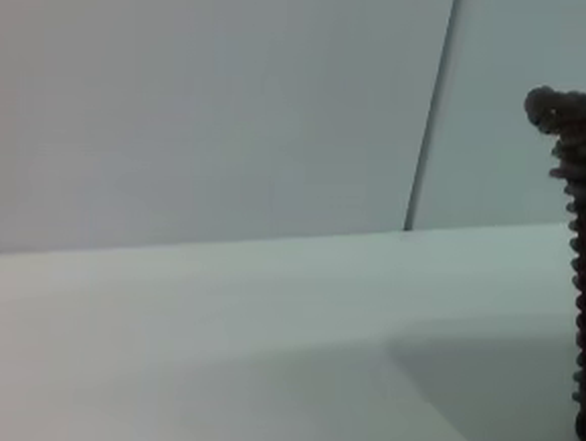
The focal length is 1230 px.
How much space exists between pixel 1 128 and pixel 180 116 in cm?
7.0

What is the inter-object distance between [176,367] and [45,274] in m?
0.082

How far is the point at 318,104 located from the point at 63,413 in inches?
7.54

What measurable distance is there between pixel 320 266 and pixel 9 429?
0.619ft

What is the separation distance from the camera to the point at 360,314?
1.643ft

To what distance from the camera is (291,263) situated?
53.8cm

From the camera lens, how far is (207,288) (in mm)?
502

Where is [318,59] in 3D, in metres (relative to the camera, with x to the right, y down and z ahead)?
(0.011, -0.068, 0.520)

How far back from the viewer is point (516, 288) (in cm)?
55.9

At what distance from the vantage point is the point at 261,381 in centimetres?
43.6

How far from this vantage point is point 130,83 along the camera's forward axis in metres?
0.486

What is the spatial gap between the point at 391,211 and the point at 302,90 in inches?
3.42

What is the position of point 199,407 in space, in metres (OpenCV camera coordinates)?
(-0.030, 0.061, 0.413)

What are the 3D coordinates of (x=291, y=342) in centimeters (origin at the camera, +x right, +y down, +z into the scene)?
(0.0, 4.6, 46.7)

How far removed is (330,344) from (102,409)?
0.332ft

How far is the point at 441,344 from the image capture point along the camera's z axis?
48.7 cm

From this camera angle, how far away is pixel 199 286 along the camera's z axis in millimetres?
503

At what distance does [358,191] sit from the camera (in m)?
0.564
